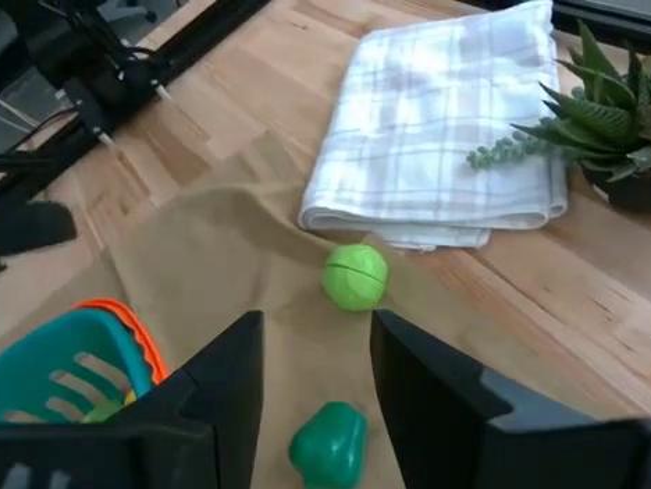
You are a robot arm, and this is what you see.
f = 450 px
To push the leafy potted plant away from the green toy pepper at (328, 445), which side of the leafy potted plant does my hand go on, right or left, from the camera's view?
Answer: left
If the wrist camera were aimed at the green toy pepper at (328, 445), which way should it pan to aim at the leafy potted plant, right or left?
Answer: right
Measuring x from the photo's centre, increasing to the left, is the white checked cloth at (443, 75)'s horizontal error positive or negative?
Answer: negative
